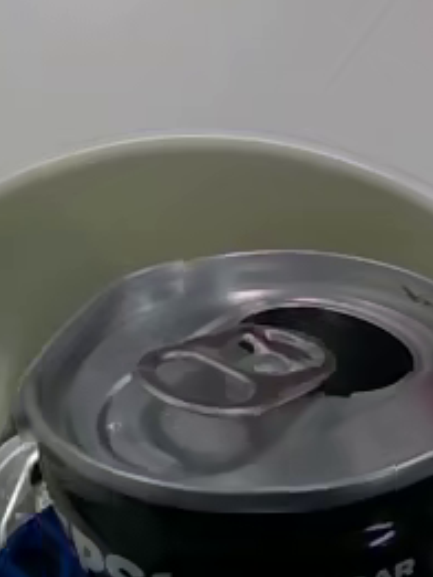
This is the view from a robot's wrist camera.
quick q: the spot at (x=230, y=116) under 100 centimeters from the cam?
Yes.

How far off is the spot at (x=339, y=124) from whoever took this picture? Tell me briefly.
Depth: 48.2 centimeters.

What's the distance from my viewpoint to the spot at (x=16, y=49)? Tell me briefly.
The spot at (x=16, y=49) sits about 49.8 centimeters away.

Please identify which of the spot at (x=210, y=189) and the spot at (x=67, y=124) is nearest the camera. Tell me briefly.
The closer one is the spot at (x=210, y=189).

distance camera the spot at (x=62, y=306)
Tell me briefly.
That's 27.6 centimeters.

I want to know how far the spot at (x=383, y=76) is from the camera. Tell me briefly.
49.4 centimeters, roughly.

